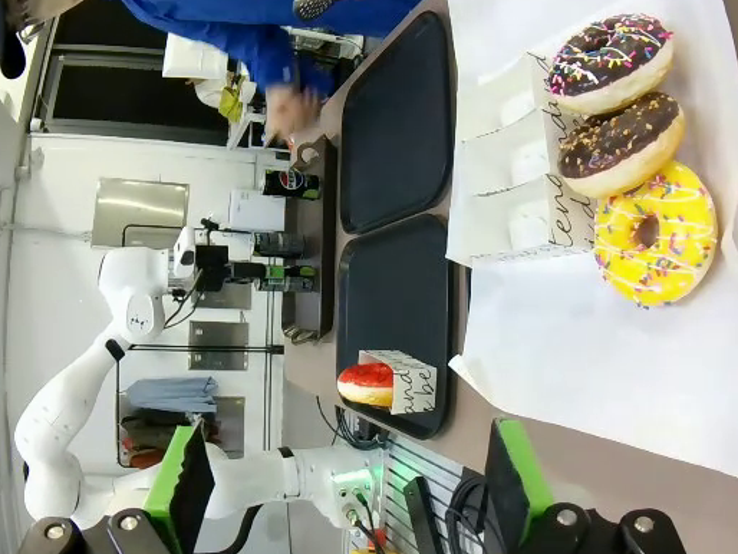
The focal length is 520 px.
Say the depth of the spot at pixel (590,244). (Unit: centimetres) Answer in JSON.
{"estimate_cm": 35.7}
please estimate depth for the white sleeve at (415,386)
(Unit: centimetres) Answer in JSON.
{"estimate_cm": 56.7}
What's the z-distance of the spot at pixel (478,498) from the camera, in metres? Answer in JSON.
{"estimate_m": 0.712}
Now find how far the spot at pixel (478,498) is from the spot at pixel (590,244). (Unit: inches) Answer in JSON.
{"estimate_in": 19.6}
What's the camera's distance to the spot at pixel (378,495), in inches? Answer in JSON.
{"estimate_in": 40.4}
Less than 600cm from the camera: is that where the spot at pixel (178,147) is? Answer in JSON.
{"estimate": true}
